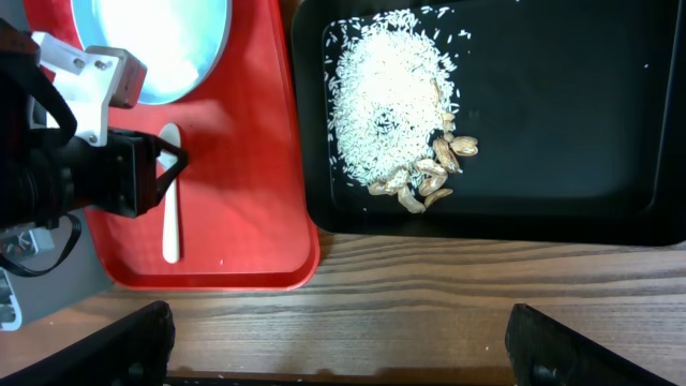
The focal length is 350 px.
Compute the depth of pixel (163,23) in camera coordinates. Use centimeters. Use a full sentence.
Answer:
The estimated depth of pixel (163,23) from the camera is 34.0 cm.
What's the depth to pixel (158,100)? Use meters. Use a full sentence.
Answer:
The distance from the camera to pixel (158,100) is 0.346 m.
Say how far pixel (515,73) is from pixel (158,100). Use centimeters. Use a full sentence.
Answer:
Pixel (158,100) lies at a distance from pixel (515,73) of about 32.5 cm.
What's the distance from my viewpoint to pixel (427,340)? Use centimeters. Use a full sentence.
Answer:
Relative to the camera, pixel (427,340) sits at a depth of 33.1 cm.
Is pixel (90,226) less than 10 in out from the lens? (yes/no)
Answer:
No.
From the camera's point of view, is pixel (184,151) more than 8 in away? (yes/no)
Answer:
Yes.
